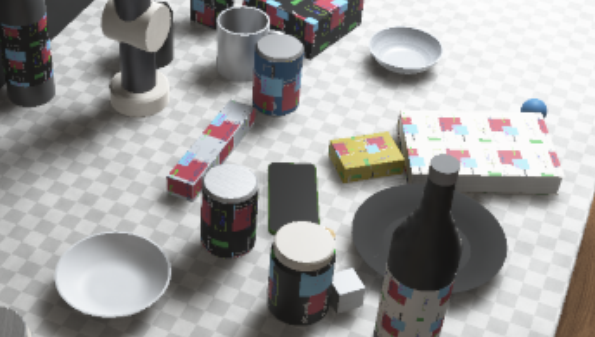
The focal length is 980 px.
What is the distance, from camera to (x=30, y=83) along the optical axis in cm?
147.9

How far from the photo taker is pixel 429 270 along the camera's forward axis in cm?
105.3

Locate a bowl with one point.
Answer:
[113,273]

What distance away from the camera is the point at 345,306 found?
1234 mm

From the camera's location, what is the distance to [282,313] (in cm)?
120.3

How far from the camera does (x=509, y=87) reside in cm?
162.7

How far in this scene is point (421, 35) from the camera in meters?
1.680

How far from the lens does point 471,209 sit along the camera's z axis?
1375 mm

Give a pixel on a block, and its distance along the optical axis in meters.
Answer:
(346, 291), 1.219 meters

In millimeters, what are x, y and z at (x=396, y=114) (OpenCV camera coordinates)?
(154, -83, 1553)

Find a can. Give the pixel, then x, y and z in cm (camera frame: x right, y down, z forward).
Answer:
(229, 211), at (-8.6, 5.5, 123.2)

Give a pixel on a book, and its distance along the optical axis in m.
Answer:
(483, 149), 1.447 m

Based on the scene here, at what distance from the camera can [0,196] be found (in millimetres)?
1353
